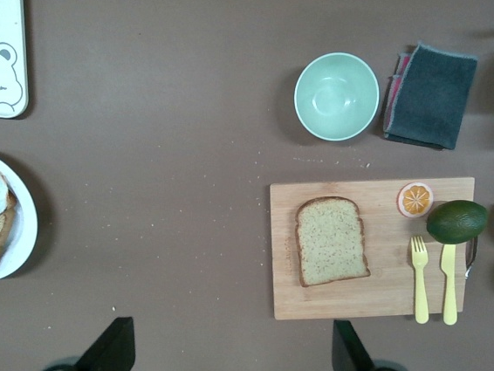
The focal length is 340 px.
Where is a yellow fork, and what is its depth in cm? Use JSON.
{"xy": [420, 257], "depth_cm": 55.3}
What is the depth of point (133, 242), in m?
0.577
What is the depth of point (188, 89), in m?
0.526
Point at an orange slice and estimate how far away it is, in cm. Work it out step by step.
Position in the image: (416, 199)
Endpoints: (398, 200), (433, 200)
Size in the image = 433 - 398 = 35 px
Actual size: about 5.6 cm
Depth = focal length * actual size / size in the image = 340 * 5.6 / 35 = 54.4 cm
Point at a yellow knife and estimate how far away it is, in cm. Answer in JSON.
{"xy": [449, 249], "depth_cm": 55.6}
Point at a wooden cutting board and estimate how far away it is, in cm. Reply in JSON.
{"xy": [381, 294], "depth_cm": 57.9}
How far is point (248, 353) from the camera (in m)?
0.617
